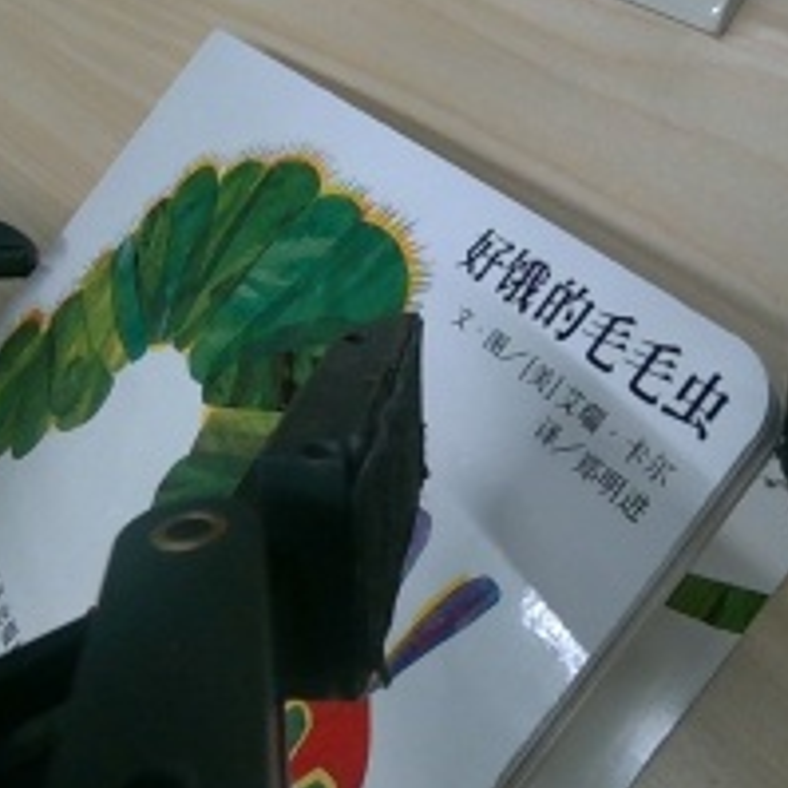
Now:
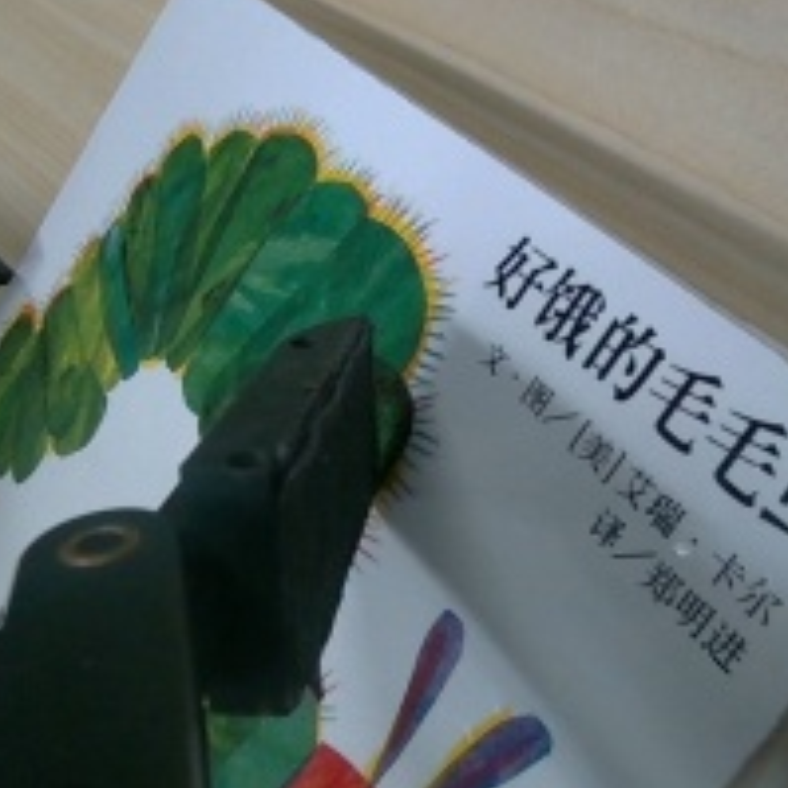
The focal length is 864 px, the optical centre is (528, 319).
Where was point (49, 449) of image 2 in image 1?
[51, 427]
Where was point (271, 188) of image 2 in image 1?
[277, 203]
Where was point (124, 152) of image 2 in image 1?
[142, 179]
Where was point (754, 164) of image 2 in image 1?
[681, 206]
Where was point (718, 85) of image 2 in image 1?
[655, 146]
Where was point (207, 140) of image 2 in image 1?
[221, 169]
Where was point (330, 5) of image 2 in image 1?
[336, 67]
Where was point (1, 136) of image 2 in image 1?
[10, 159]
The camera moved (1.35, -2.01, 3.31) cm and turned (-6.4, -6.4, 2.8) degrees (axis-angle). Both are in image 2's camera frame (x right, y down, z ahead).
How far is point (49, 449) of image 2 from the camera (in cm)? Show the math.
Match in image 1: (51, 427)
Lens distortion: small
Without the rotation = (51, 427) rotated by (6.4, 6.4, -2.8) degrees = (177, 346)
Parallax in x = 177 - 49 = 128 px
Pixels from centre = 177 - 528 = -351 px
Depth = (focal length × move right - pixels from centre × move ahead) / parallax = (864 × 1.35 - (-351) × 3.31) / 128 = (1166.4 - (-1161.81)) / 128 = 2328.21 / 128 = 18.2 cm
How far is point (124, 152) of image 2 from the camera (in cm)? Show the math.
Match in image 1: (142, 179)
Lens distortion: small
Without the rotation = (142, 179) rotated by (6.4, 6.4, -2.8) degrees = (237, 103)
Parallax in x = 237 - 124 = 113 px
Pixels from centre = 237 - 528 = -291 px
Depth = (focal length × move right - pixels from centre × move ahead) / parallax = (864 × 1.35 - (-291) × 3.31) / 113 = (1166.4 - (-963.21)) / 113 = 2129.61 / 113 = 18.8 cm
